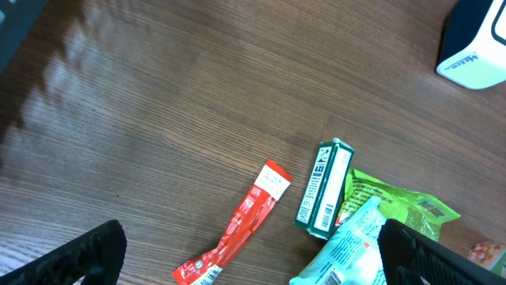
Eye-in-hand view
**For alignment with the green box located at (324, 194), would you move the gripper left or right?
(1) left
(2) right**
(2)

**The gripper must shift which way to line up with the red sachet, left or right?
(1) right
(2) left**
(2)

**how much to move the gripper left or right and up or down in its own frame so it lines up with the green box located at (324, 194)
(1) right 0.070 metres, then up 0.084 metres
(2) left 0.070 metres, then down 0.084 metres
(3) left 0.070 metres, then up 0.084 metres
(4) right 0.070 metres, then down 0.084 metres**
(4)

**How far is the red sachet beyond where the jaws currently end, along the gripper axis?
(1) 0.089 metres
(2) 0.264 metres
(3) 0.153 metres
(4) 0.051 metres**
(1)

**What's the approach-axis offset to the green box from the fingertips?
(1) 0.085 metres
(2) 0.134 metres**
(2)

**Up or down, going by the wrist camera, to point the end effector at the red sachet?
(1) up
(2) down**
(2)

